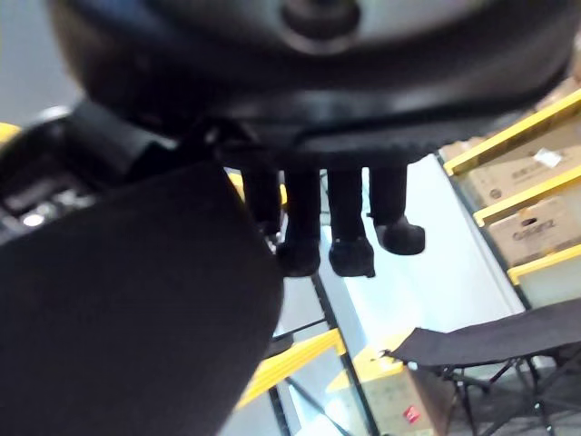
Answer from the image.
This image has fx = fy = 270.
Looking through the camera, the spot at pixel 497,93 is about 5.2 centimetres away.
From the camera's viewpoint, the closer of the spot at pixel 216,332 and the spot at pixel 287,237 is the spot at pixel 216,332.
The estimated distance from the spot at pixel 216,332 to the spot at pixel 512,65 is 7.6 centimetres.
